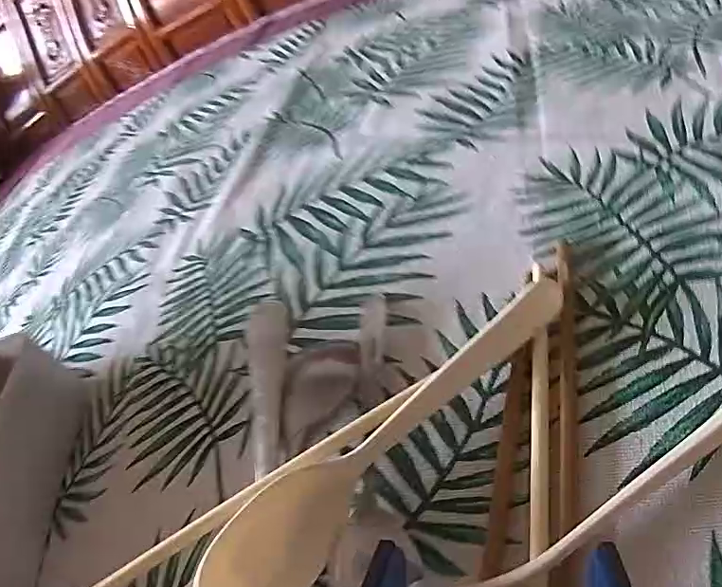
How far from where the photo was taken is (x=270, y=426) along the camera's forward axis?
225 mm

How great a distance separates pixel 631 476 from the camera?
149 mm

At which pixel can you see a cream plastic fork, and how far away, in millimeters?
[605, 511], 142 millimeters

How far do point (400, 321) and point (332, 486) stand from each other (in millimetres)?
81

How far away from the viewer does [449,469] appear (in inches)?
7.03

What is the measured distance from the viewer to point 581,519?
14.8cm

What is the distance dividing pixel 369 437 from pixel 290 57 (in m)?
0.45

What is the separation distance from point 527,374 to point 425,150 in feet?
0.53

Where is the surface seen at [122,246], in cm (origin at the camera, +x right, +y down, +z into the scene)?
(-18.0, -4.2, 41.6)

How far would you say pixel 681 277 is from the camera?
187mm

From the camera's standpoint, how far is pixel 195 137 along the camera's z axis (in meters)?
0.49

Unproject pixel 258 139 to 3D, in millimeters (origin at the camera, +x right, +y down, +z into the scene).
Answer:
(-79, -114, 419)

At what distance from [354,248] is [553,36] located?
0.21 meters

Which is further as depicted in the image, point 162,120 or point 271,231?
point 162,120

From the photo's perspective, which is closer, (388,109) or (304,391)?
(304,391)

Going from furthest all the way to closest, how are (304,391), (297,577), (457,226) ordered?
1. (457,226)
2. (304,391)
3. (297,577)

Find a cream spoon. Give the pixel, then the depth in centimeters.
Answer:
[273,545], 16.1 centimeters

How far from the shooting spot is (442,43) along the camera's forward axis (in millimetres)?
405

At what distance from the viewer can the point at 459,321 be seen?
21.8 centimetres
